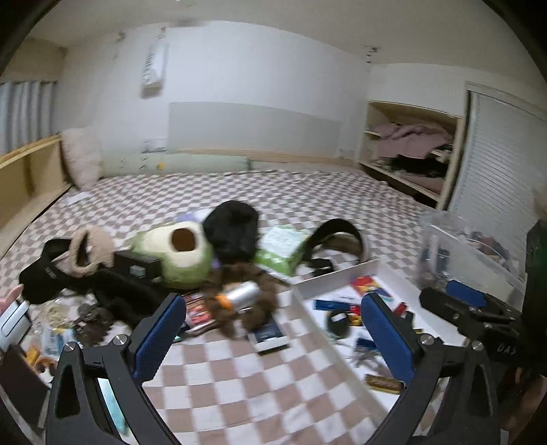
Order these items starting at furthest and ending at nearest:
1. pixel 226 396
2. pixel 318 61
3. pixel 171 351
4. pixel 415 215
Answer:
pixel 318 61 → pixel 415 215 → pixel 171 351 → pixel 226 396

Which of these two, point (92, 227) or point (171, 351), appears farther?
point (92, 227)

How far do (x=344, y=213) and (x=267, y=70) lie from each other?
3.171 ft

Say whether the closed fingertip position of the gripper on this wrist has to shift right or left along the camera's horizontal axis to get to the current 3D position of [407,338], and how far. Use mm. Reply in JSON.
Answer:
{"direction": "right", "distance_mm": 56}

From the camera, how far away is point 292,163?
4.327 feet

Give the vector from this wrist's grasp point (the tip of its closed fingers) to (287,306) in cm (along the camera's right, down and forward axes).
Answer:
(3.0, 10.5, 26.5)

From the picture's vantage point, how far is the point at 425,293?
0.133 meters

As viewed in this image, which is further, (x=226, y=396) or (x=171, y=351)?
(x=171, y=351)

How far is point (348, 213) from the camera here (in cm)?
81.9

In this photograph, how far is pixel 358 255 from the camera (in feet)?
1.889

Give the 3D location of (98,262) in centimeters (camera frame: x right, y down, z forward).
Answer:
(-37.1, 5.9, 33.5)

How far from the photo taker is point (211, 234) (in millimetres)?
415

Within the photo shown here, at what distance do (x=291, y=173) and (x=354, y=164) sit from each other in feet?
2.235

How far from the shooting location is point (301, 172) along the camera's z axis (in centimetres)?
121.4

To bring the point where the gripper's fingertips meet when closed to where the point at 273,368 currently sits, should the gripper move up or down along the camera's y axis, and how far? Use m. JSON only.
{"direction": "down", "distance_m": 0.168}

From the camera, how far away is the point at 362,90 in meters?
1.202

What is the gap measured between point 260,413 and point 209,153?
1.227 meters

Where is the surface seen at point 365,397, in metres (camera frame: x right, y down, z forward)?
(0.132, 0.227, 0.206)

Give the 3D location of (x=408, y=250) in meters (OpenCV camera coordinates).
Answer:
(0.475, 0.053, 0.622)

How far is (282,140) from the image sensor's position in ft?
4.142

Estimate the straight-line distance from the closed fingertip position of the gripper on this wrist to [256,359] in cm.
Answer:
22.3

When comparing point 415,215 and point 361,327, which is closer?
point 361,327

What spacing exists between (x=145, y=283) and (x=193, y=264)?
0.100m

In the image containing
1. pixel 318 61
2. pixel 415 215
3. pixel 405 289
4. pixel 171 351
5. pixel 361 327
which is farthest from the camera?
pixel 318 61

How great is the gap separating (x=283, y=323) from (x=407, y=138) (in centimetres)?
133.7

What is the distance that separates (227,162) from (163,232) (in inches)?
32.03

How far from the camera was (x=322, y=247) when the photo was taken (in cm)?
59.5
